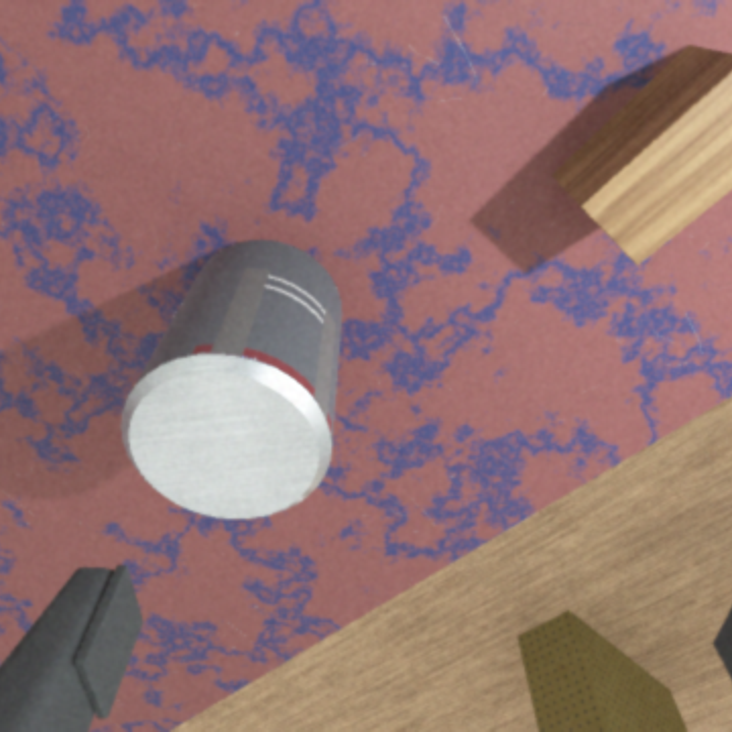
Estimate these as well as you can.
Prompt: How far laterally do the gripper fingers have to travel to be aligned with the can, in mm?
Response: 51 mm to the left

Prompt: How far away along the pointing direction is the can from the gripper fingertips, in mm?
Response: 95 mm

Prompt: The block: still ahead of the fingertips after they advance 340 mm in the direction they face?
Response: No

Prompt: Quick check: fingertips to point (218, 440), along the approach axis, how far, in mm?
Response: 95 mm

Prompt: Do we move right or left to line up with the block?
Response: Right

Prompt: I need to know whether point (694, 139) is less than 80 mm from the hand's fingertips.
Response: No

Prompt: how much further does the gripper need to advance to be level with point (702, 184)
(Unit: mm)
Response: 162 mm

